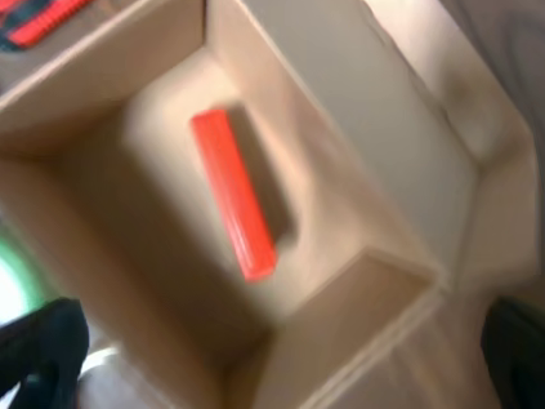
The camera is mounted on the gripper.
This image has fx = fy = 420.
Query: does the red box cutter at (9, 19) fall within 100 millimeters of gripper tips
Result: No.
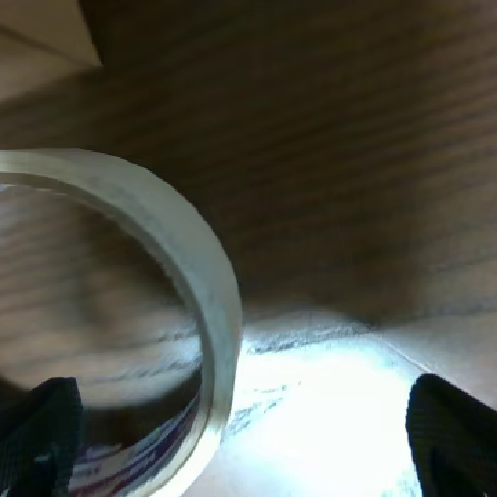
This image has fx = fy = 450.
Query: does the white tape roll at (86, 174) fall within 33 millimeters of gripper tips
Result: No.
